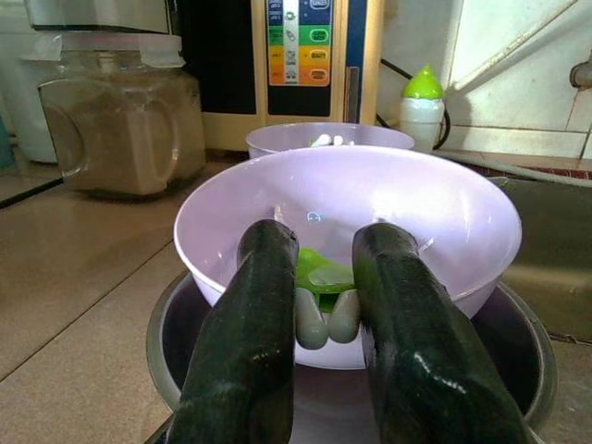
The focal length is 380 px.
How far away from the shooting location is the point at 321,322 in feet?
0.266

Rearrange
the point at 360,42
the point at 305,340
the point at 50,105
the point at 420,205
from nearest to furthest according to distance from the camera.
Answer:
the point at 305,340, the point at 420,205, the point at 50,105, the point at 360,42

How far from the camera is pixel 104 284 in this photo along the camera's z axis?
0.234 meters

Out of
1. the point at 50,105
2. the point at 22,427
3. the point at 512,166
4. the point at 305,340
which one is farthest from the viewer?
the point at 512,166

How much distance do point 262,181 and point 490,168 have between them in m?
0.371

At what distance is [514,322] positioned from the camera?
15.7 centimetres

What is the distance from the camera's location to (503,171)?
46.9cm

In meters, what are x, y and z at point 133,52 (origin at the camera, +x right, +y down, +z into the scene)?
(-0.136, -0.140, 0.308)

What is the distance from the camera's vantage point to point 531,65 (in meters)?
0.487

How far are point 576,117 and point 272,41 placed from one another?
42.2 centimetres

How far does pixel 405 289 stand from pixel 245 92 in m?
0.393

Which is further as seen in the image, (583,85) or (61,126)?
(583,85)

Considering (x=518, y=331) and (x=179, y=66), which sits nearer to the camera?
(x=518, y=331)

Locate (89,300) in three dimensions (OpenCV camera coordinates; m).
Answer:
(-0.123, 0.047, 0.219)

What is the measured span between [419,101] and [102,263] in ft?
1.221

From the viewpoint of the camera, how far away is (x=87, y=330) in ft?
0.641

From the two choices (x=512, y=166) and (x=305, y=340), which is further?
(x=512, y=166)

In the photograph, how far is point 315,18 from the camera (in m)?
0.376

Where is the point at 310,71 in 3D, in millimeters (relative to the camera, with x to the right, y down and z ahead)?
(14, -159, 397)

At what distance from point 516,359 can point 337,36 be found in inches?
13.40

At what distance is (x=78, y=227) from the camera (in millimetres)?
309

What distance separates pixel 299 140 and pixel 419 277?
317mm

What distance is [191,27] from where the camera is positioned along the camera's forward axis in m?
0.409
